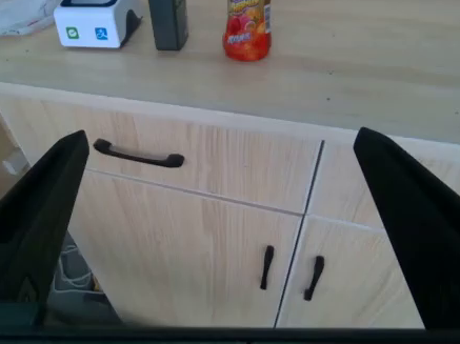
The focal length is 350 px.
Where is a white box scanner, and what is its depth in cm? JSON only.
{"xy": [98, 14], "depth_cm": 47.4}
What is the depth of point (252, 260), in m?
0.575
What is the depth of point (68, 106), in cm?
45.1
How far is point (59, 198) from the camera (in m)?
0.095
